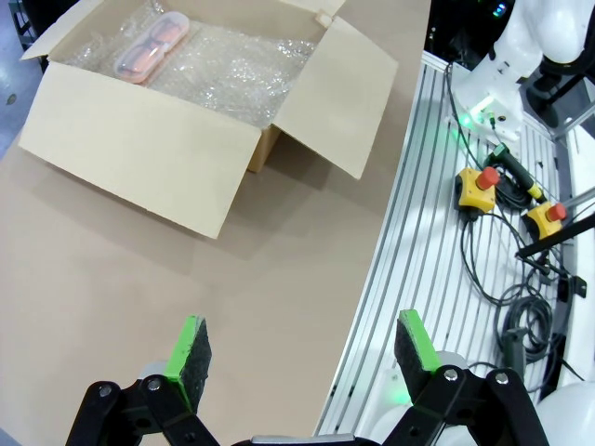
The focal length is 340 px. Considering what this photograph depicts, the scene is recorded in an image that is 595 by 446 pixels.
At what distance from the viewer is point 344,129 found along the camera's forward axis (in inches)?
15.14

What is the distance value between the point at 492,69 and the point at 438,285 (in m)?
0.515

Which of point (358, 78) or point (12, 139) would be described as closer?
point (358, 78)

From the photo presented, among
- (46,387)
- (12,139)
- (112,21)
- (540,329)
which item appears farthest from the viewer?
(12,139)

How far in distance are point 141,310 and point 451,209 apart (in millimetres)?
605

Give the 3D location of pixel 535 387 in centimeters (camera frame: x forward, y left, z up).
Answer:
(54.2, -51.8, -34.8)

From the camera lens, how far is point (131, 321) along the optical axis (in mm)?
355

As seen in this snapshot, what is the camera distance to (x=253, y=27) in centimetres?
50.0

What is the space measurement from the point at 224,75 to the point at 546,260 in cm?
77.8

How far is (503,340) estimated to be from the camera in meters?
0.553

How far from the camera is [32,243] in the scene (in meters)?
0.356

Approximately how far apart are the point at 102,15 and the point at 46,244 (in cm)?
37.8

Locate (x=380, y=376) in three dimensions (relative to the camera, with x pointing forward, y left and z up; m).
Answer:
(0.518, -0.141, -0.250)

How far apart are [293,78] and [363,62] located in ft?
0.391

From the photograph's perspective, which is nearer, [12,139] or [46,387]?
[46,387]

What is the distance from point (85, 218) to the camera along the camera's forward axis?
1.254 feet

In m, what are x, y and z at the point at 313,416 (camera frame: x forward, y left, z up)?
(0.356, -0.020, -0.223)

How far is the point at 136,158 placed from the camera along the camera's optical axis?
348 millimetres

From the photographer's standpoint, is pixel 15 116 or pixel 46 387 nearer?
pixel 46 387

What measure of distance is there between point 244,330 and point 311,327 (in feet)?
0.261

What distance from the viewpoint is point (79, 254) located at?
1.203 feet

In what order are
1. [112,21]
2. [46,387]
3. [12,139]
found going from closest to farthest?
[46,387]
[112,21]
[12,139]

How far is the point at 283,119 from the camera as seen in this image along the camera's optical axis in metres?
0.351
